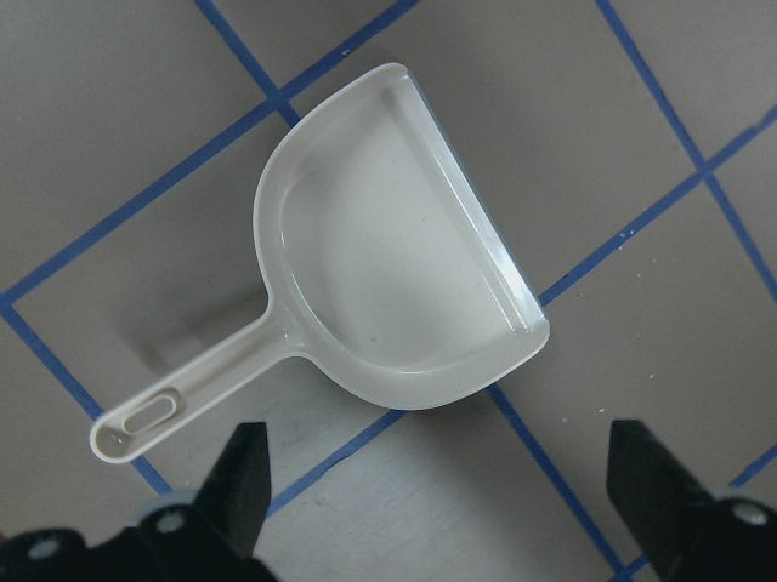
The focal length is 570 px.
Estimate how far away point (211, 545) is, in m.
0.091
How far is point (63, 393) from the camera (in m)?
0.401
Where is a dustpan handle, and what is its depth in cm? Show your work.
Pixel: (112, 431)
Opposite edges: (94, 451), (294, 326)
Span in pixels = sqrt((294 - 94)**2 + (451 - 326)**2) = 236 px
Physical span ~ 13.6 cm
Distance from the camera = focal length * physical span / span in pixels = 570 * 13.6 / 236 = 32.8 cm
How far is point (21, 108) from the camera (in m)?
0.380
